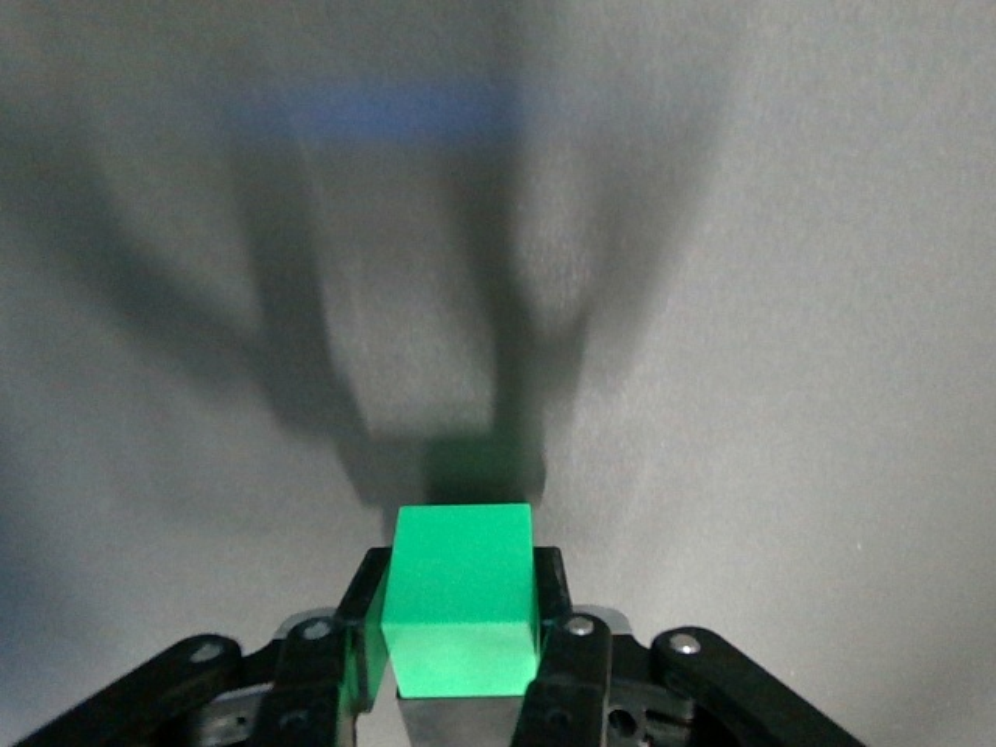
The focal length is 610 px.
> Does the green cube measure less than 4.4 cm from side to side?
Yes.
